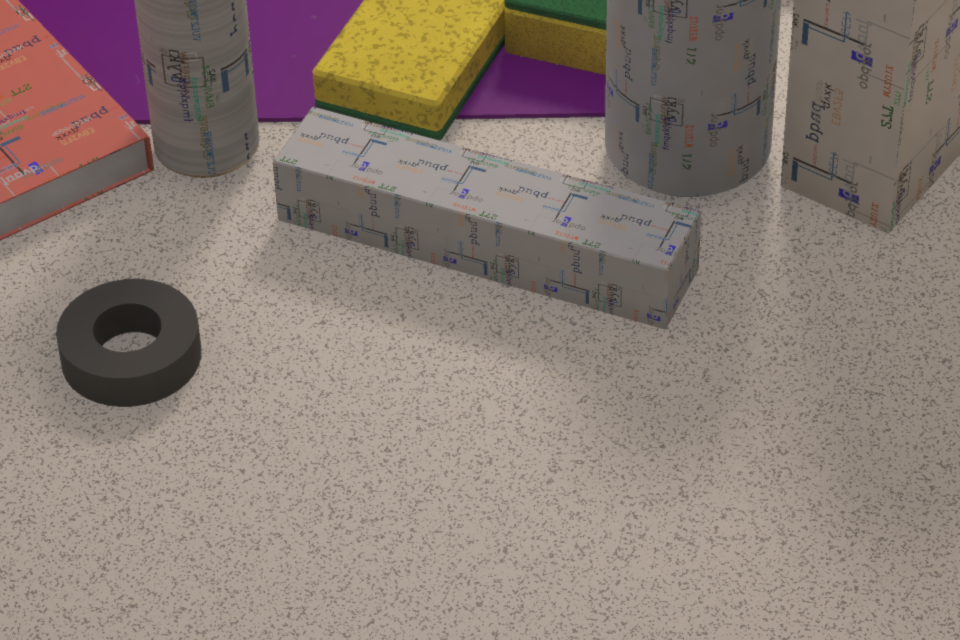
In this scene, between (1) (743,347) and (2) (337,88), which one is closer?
(1) (743,347)

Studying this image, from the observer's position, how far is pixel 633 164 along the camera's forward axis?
1.395m

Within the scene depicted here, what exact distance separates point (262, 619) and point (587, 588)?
0.140 metres

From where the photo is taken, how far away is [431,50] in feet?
4.746

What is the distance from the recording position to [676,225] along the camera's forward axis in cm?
133.4

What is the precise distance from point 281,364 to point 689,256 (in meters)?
0.198

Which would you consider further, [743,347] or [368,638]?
[743,347]

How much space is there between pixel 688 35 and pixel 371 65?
0.190 meters

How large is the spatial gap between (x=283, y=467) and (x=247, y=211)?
174 millimetres

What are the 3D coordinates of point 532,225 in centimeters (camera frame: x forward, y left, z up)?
(133.6, -2.5, 4.4)

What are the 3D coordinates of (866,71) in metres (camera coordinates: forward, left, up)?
(1.328, -0.180, 0.116)

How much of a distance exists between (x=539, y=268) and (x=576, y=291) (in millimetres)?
21

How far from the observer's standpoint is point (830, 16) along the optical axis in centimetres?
132.1

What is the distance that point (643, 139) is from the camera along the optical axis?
54.29 inches

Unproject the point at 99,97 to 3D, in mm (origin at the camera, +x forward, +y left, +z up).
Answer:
(1435, 191, 112)

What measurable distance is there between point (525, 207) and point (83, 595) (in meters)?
0.282

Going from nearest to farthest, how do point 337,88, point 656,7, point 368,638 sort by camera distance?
1. point 368,638
2. point 656,7
3. point 337,88

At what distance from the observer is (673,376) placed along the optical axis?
1319 mm

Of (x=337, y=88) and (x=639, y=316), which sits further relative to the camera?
(x=337, y=88)

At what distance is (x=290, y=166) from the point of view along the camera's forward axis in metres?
1.370

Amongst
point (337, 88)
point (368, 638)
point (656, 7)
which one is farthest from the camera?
point (337, 88)

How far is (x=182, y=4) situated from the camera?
133.9 centimetres

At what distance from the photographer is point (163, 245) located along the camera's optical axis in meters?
1.390
